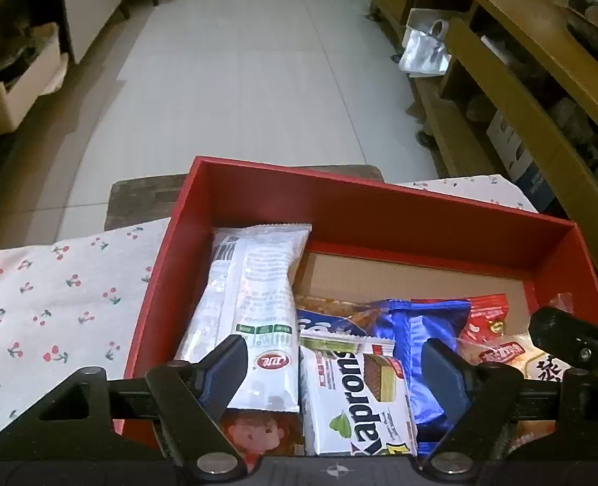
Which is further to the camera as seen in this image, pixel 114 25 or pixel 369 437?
pixel 114 25

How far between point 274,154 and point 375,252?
1.734ft

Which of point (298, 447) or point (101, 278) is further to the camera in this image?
point (101, 278)

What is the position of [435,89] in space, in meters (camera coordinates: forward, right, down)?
(0.765, 0.283, -0.330)

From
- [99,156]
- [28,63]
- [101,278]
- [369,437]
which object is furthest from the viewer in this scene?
[99,156]

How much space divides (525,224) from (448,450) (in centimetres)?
24.2

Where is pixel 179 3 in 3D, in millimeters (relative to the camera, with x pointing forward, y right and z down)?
(1262, -473, -898)

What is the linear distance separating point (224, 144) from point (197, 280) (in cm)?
58.0

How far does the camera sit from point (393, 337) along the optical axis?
9.00 inches

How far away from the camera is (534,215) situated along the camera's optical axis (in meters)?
0.248

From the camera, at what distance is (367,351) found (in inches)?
8.44

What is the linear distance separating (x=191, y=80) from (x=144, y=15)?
561 mm

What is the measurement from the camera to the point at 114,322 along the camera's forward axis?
0.242 metres

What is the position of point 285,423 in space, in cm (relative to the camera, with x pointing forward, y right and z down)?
(19.2, -0.9, 9.4)

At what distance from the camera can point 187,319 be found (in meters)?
0.233

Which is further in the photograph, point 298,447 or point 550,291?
point 550,291

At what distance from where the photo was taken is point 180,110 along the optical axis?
2.751ft

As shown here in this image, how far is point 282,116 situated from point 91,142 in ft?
1.401

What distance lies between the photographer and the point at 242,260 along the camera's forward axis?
24.0 centimetres

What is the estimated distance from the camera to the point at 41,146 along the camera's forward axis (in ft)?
2.395

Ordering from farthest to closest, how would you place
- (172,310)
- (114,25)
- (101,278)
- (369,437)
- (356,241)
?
1. (114,25)
2. (356,241)
3. (101,278)
4. (172,310)
5. (369,437)

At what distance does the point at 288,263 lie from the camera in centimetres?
23.9

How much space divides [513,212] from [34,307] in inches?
13.44
